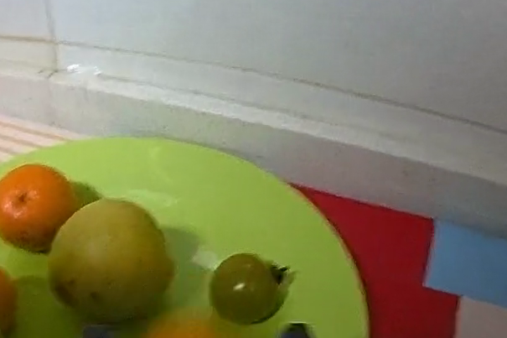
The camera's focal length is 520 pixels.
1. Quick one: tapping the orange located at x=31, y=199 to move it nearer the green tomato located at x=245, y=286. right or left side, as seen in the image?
Left
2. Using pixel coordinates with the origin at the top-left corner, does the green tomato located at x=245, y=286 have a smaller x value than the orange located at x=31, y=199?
No
